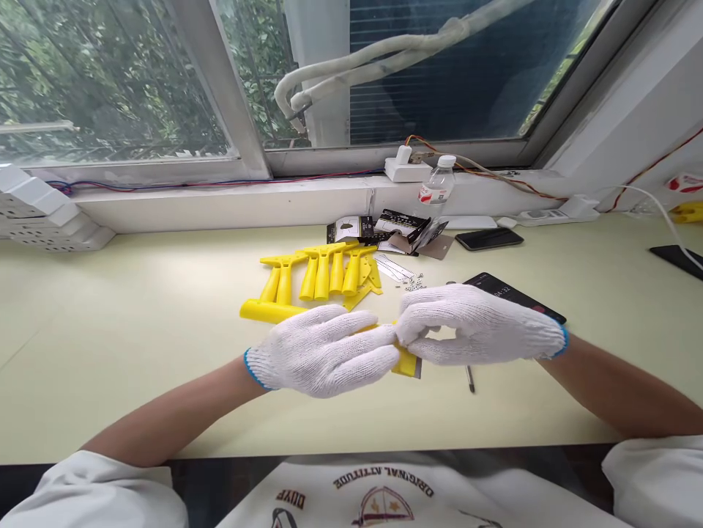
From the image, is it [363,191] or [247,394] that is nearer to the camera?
[247,394]

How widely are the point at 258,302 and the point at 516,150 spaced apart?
2.518 feet

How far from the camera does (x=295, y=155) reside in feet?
1.890

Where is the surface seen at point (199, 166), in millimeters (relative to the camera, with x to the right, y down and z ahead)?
(-367, -311, 543)

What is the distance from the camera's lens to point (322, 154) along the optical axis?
57.8 cm

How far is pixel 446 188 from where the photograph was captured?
0.523 meters

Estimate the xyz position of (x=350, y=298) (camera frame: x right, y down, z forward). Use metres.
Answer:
(-0.002, 0.090, 0.460)

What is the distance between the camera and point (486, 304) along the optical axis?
0.630 feet

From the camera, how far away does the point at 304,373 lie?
17.3 centimetres

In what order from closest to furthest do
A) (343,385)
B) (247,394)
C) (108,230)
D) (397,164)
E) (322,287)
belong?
(343,385), (247,394), (322,287), (397,164), (108,230)

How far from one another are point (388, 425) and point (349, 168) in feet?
2.261

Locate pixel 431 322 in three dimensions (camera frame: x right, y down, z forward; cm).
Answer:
(6.5, 6.3, 19.4)

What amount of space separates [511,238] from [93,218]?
1193 mm

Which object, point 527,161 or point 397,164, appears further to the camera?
point 527,161

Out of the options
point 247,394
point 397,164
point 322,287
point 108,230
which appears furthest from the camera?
point 108,230

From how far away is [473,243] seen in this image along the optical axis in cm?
79.3

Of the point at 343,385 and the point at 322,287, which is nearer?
the point at 343,385

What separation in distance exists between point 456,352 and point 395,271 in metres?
0.334

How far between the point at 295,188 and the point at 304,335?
0.501 metres

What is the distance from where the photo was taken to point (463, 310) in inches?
7.38

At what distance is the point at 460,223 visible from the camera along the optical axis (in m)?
0.636

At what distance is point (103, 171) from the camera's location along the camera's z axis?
527 mm

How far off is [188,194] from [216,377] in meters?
0.535
